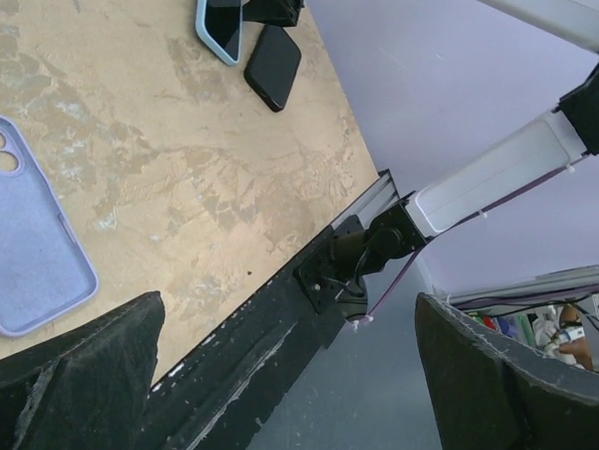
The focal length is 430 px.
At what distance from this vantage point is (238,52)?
0.550m

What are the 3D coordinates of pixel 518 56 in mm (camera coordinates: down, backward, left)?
(-269, -667, -350)

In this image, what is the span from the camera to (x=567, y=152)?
411 millimetres

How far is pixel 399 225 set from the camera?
0.522 m

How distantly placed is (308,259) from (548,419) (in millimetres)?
500

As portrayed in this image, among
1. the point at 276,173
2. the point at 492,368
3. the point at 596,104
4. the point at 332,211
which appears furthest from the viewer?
the point at 332,211

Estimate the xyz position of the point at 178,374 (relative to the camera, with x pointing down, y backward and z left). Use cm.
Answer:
(13.4, -38.3, 10.8)

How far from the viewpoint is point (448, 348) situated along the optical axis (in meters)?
0.110

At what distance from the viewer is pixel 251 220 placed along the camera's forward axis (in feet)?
1.684

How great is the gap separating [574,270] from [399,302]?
318 millimetres

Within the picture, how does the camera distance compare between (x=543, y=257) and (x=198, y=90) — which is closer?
(x=198, y=90)

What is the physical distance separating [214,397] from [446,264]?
606 millimetres

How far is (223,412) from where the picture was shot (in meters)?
0.403

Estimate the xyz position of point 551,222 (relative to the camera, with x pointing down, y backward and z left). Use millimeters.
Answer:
(-4, -737, -448)

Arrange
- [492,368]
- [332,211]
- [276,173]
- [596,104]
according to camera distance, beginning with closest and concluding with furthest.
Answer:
[492,368]
[596,104]
[276,173]
[332,211]

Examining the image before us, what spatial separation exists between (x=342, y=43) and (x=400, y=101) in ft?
0.504

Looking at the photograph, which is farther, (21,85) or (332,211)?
(332,211)

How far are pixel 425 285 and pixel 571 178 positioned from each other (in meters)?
0.328

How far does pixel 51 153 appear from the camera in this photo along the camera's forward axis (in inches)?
13.61

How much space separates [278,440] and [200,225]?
243 millimetres

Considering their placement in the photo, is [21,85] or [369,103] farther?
[369,103]

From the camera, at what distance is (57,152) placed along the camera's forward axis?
350 mm

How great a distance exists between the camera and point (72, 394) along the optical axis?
0.299 ft
